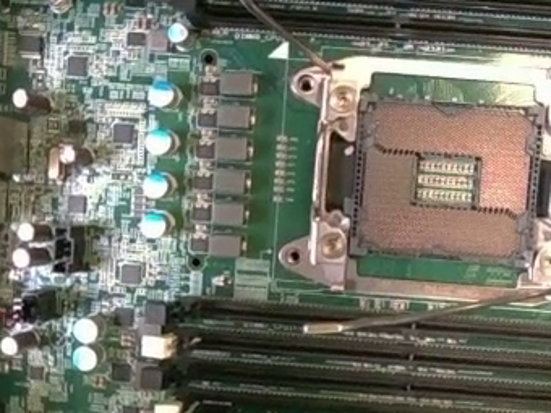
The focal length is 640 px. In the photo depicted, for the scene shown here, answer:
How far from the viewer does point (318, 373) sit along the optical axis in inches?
8.15

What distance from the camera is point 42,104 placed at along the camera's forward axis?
0.22m

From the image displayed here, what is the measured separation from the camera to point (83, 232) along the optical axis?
21.8cm

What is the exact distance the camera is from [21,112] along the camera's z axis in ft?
0.73

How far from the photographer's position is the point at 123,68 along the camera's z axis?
21.8cm

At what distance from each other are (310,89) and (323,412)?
10.5 cm

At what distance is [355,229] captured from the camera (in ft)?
0.68

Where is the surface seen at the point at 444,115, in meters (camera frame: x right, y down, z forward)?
(0.055, -0.029, 0.203)

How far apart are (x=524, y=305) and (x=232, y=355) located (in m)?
0.10

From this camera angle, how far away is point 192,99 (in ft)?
0.71

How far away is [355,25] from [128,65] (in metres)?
0.07

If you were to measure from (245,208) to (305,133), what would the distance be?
0.103 feet

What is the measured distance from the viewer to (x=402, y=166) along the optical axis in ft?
0.67

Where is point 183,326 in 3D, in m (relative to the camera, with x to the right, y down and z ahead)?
(-0.030, 0.040, 0.214)

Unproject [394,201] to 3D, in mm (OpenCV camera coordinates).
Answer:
(39, -2, 205)

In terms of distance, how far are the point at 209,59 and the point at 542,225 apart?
12.1 cm

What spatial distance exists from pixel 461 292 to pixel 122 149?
0.397ft

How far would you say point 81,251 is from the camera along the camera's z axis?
21.7cm
